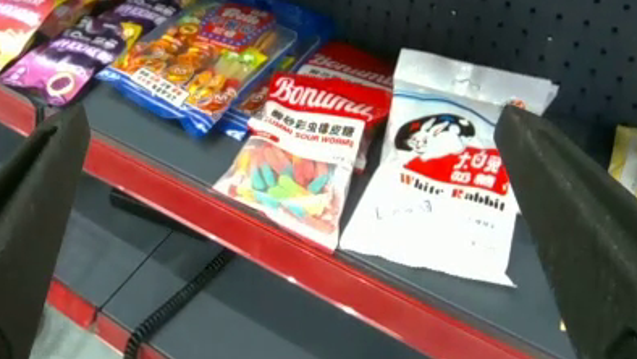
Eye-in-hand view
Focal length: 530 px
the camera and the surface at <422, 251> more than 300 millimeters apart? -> Yes.
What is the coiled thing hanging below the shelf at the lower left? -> a black coiled cord
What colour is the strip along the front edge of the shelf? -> red
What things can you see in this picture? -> candy bags, a store shelf, a coiled cord, gripper fingers
